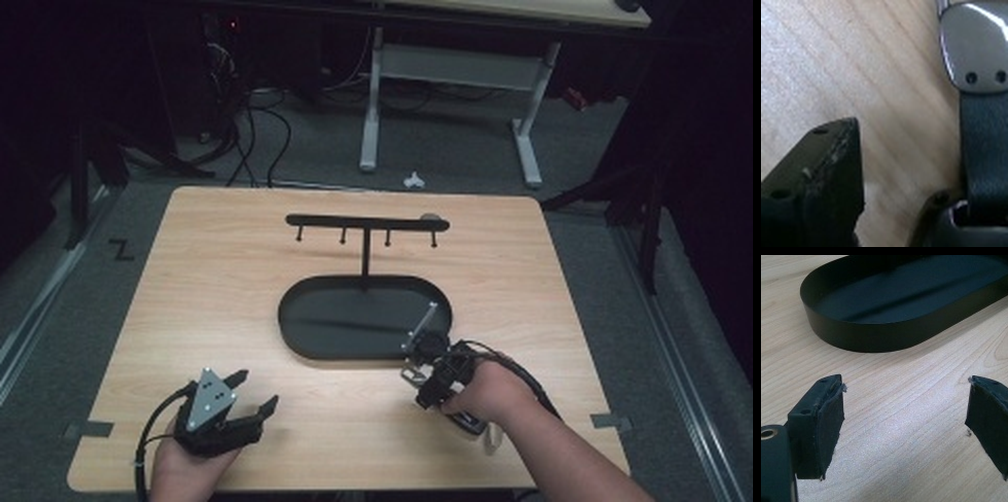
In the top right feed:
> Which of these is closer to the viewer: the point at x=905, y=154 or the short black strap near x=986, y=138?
The short black strap near x=986, y=138
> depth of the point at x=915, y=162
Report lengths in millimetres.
Approx. 114 mm
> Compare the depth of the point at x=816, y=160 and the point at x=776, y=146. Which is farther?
The point at x=776, y=146
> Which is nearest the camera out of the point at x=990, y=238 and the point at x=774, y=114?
The point at x=990, y=238
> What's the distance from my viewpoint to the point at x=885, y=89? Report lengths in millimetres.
Approx. 112 mm
